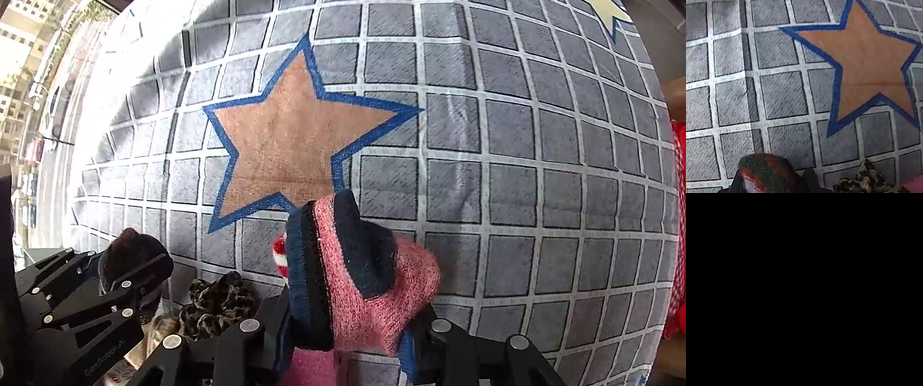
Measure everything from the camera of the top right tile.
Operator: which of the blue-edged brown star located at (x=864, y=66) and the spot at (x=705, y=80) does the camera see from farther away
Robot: The blue-edged brown star located at (x=864, y=66).
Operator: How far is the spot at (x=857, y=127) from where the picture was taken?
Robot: 0.151 m.
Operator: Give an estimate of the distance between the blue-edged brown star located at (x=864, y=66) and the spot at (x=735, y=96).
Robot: 0.115 m.
